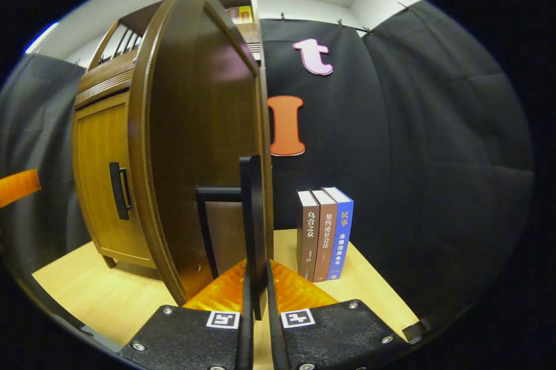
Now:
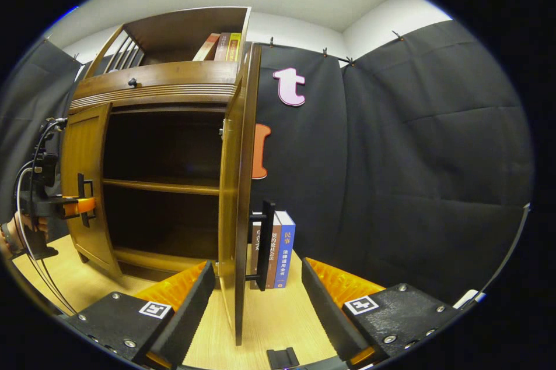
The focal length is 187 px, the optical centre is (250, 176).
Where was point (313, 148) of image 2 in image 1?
[351, 118]
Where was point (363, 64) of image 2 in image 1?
[382, 32]
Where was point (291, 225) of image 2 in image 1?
[348, 202]
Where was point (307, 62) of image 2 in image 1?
[325, 33]
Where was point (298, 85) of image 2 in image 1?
[322, 54]
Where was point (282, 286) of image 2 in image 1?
[336, 277]
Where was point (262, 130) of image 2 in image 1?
[292, 102]
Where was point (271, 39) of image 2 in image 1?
[282, 15]
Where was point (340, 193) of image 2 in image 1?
[385, 166]
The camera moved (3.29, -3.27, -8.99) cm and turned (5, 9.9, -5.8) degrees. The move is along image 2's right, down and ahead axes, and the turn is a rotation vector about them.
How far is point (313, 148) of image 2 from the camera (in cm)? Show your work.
In image 1: (351, 118)
Lens distortion: too large to triangulate
Estimated depth ≈ 95.7 cm
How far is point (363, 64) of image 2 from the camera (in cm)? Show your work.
In image 1: (382, 32)
Lens distortion: too large to triangulate
Estimated depth ≈ 85.4 cm
